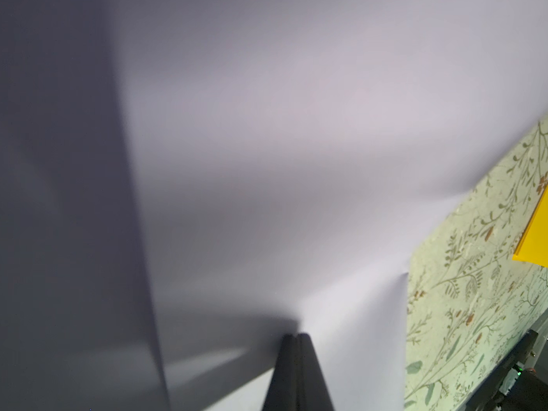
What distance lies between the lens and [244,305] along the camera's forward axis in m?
0.08

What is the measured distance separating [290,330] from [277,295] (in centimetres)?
1.8

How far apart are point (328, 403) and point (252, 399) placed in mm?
41

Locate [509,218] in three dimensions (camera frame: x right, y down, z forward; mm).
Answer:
(172, 9, 179)

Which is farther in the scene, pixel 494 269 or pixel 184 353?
pixel 494 269

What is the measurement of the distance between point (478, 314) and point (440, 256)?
126mm

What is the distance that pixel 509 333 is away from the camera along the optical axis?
30.0 cm

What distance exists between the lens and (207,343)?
7.7 cm

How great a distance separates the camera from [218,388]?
8.6 cm

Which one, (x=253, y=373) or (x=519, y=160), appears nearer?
(x=253, y=373)

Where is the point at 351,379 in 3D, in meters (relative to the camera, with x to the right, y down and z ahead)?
(0.039, 0.081, 0.130)

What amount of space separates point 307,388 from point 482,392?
1.267 ft

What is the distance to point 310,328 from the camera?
9.9 centimetres

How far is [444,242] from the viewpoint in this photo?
0.14 meters

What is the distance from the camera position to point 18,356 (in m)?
0.06

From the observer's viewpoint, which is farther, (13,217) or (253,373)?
(253,373)

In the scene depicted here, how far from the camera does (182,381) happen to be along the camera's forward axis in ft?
0.25

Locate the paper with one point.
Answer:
(285, 126)
